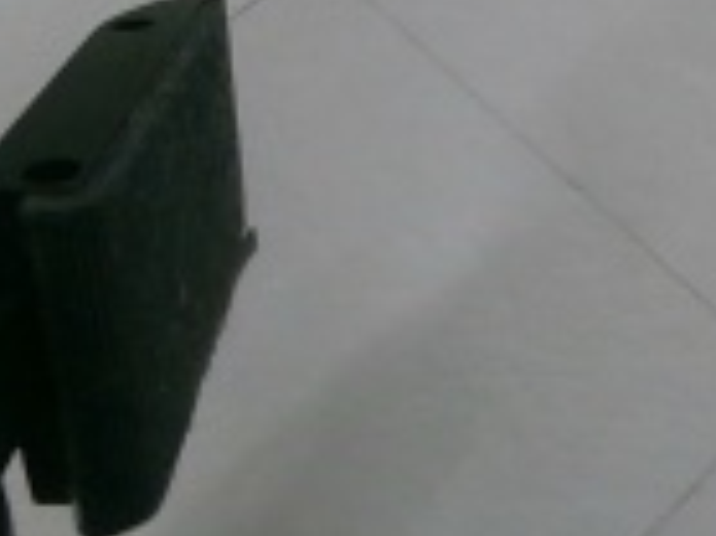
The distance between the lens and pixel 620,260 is 15 centimeters.
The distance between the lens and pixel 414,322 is 14 centimeters.
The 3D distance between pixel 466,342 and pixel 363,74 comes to 4 centimeters.
